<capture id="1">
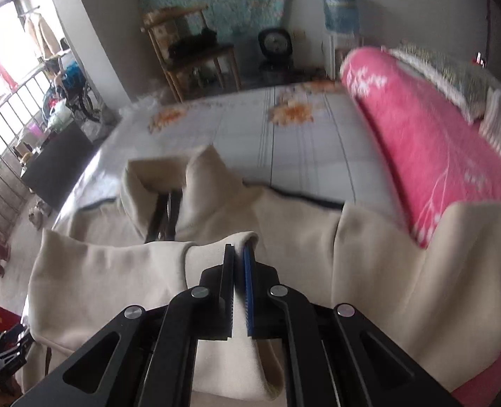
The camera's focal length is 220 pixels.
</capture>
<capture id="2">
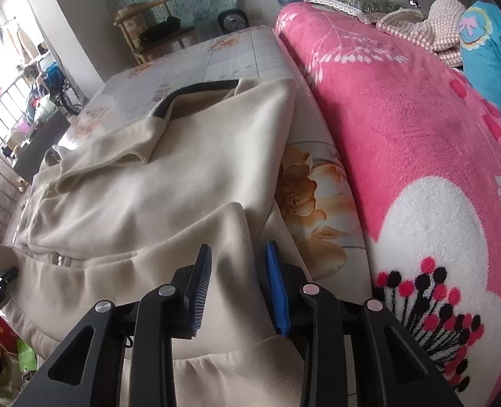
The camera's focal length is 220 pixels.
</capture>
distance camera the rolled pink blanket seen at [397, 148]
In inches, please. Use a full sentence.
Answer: The camera is separated from the rolled pink blanket seen at [397, 148] by 5.6 inches.
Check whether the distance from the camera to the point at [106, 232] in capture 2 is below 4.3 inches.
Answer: no
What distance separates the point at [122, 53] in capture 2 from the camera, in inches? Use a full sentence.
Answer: The distance between the lens and the point at [122, 53] in capture 2 is 52.7 inches.
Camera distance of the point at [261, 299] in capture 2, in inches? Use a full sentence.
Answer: Seen from the camera, the point at [261, 299] in capture 2 lies at a depth of 4.3 inches.
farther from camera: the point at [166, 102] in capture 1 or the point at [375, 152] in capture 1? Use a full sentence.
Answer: Between the point at [375, 152] in capture 1 and the point at [166, 102] in capture 1, the one that lies farther from the camera is the point at [166, 102] in capture 1.
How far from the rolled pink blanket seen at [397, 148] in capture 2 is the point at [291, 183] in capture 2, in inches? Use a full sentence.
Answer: A straight line from the point at [291, 183] in capture 2 to the rolled pink blanket seen at [397, 148] in capture 2 would be 3.8 inches long.
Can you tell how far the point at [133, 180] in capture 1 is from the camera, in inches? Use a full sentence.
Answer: The z-distance from the camera to the point at [133, 180] in capture 1 is 10.2 inches.
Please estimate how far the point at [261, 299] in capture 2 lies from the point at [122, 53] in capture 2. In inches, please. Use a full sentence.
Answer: Going straight from the point at [261, 299] in capture 2 to the point at [122, 53] in capture 2 covers 85.8 inches.
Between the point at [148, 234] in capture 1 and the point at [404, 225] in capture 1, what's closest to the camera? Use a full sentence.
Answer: Out of the point at [148, 234] in capture 1 and the point at [404, 225] in capture 1, closest to the camera is the point at [404, 225] in capture 1.
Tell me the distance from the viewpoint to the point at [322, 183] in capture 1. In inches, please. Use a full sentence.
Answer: The camera is separated from the point at [322, 183] in capture 1 by 9.9 inches.
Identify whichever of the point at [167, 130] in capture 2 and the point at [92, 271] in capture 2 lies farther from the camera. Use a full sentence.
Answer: Between the point at [167, 130] in capture 2 and the point at [92, 271] in capture 2, the more distant from the lens is the point at [167, 130] in capture 2.
